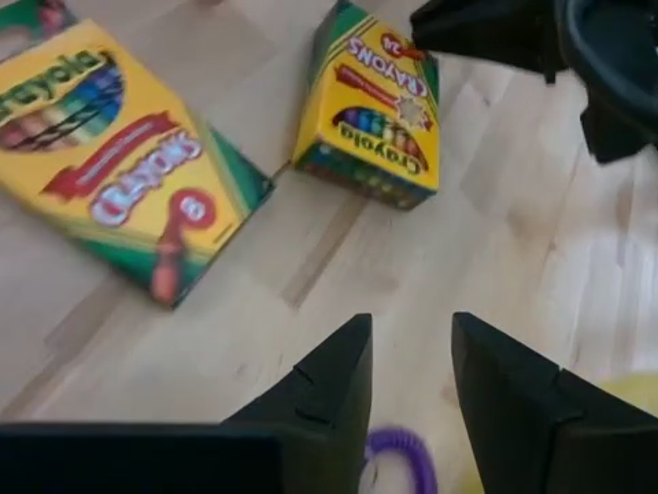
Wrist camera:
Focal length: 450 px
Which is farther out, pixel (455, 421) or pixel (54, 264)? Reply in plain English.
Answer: Looks like pixel (455, 421).
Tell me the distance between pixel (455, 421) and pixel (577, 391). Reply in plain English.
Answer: Just about 7.0 inches.
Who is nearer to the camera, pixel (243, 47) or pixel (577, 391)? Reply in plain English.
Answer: Pixel (577, 391) is the nearer one.
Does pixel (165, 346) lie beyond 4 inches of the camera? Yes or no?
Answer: Yes.
